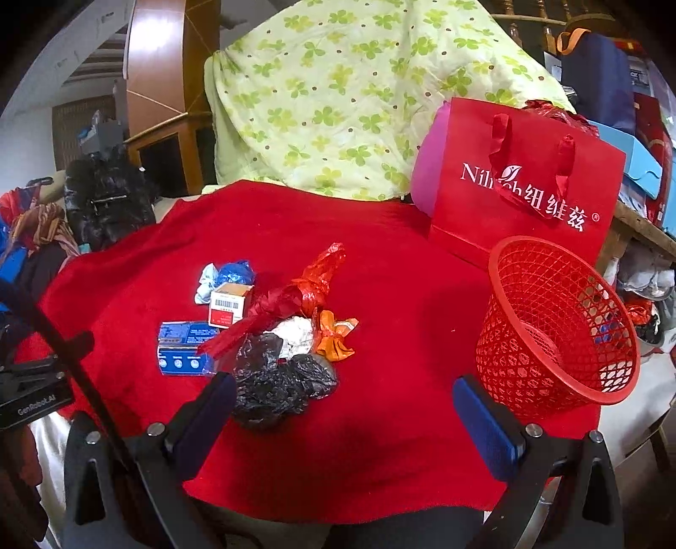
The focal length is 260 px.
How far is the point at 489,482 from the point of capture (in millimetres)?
175

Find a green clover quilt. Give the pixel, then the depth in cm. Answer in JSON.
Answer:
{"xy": [359, 93], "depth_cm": 82.3}

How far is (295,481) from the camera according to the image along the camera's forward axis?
0.19 metres

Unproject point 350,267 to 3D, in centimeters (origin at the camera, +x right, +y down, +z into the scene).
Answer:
(1.4, -5.3, 46.4)

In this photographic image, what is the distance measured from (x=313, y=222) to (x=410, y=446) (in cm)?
56.2

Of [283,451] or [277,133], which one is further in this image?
[277,133]

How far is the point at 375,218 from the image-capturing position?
0.66 meters

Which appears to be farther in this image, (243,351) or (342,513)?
(243,351)

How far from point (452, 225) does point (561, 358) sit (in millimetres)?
316

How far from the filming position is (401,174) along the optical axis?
0.90 m

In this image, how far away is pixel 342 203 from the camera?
2.568 feet

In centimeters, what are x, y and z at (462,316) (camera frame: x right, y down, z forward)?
(17.7, 2.8, 35.5)

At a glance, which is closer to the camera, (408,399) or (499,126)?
(408,399)

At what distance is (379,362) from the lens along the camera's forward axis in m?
0.30

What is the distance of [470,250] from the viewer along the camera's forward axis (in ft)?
1.48

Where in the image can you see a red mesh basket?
(557, 325)

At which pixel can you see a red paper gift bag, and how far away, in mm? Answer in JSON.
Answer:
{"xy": [528, 199], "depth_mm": 324}

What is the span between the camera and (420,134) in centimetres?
76.4

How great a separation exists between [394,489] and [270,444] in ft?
0.42

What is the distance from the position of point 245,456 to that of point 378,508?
0.14m
